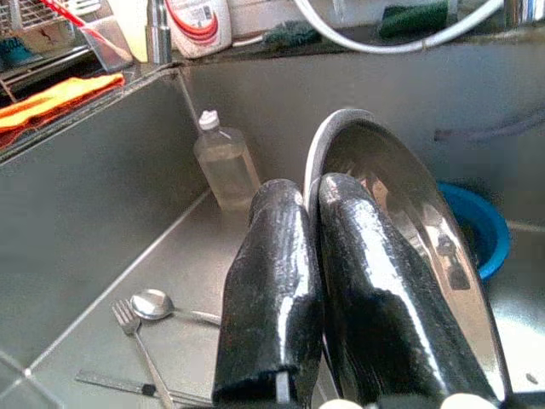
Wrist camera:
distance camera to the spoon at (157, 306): 16.9 inches
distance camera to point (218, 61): 18.7 inches
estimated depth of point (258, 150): 20.9 inches
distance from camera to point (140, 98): 19.0 inches
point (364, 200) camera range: 3.0 inches
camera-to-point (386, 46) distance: 13.0 inches
